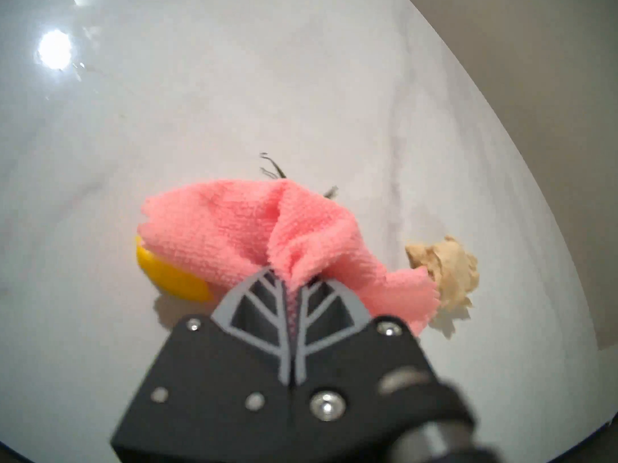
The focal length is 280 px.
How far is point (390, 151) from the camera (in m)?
0.239
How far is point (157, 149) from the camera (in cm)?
12.6
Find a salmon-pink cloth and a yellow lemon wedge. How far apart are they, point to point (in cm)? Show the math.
Salmon-pink cloth: pixel (251, 233), depth ≈ 11.4 cm
Yellow lemon wedge: pixel (168, 274), depth ≈ 10.1 cm
Gap in the image plane ≈ 3.3 cm
Depth gap = 11.4 − 10.1 = 1.3 cm
Distance = √(gap in the image plane² + depth gap²) = √(3.3² + 1.3²) = 3.5 cm
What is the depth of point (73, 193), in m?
0.099
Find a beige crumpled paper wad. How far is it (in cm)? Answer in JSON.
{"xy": [443, 274], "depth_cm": 16.7}
